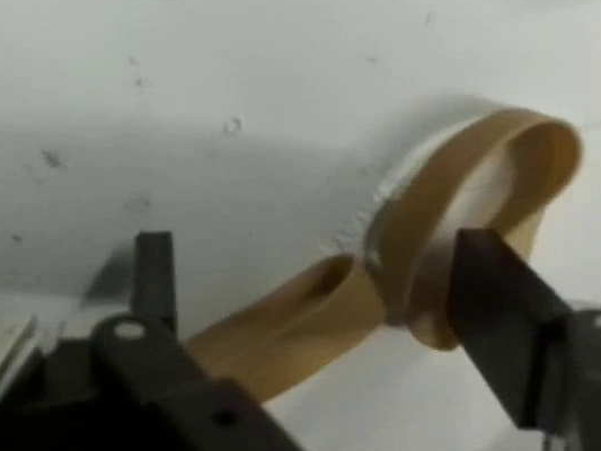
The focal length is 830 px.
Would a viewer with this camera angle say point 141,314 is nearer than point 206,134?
Yes

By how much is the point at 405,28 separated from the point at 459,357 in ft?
0.239

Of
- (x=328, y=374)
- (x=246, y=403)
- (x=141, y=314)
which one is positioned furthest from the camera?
(x=328, y=374)

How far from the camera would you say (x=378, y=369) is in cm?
18.6

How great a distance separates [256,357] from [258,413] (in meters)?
0.067

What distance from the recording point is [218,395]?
100mm

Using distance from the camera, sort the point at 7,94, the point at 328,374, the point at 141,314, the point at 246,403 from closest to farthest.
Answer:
1. the point at 246,403
2. the point at 141,314
3. the point at 7,94
4. the point at 328,374

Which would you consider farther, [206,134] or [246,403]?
[206,134]

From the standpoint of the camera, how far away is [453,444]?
196 millimetres

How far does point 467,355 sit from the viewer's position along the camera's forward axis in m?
0.170

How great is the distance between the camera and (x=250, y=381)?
164 millimetres

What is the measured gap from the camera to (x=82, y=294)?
0.172 meters

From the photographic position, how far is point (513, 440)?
0.645 feet

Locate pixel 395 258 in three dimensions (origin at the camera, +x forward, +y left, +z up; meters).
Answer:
(0.168, -0.018, -0.006)

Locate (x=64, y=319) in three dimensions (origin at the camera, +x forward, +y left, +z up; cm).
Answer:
(17.3, 5.1, -2.0)

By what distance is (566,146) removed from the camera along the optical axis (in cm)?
16.5

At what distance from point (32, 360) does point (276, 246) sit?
0.069 meters

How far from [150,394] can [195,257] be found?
6.9 centimetres

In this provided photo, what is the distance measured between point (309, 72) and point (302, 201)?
2.6 centimetres

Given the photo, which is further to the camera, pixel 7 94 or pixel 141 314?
pixel 7 94

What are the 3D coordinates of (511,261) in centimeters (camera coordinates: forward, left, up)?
(15.8, -3.7, -0.6)

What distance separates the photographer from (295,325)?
165mm

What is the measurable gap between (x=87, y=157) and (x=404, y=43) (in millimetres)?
65
